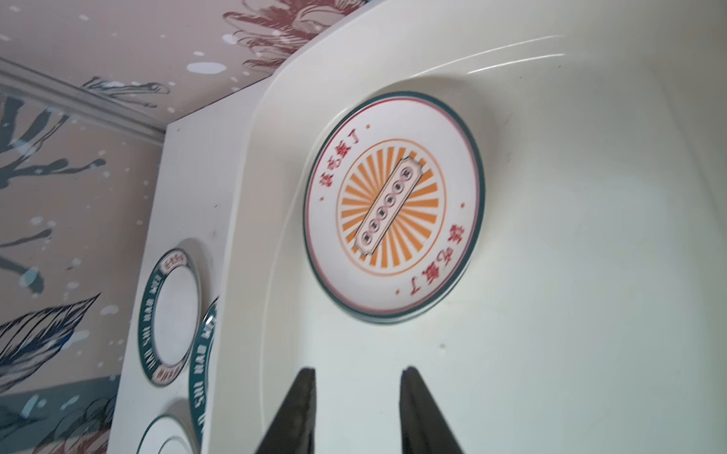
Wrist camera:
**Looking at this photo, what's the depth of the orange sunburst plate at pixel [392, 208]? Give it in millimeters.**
The depth is 277 millimetres.

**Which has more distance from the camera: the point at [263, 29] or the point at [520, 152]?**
The point at [263, 29], by depth.

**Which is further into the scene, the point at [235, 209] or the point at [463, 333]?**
The point at [235, 209], it's more distant.

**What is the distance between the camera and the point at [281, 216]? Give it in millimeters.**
Its depth is about 327 millimetres.

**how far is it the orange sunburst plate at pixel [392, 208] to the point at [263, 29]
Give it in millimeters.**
approx 290 millimetres

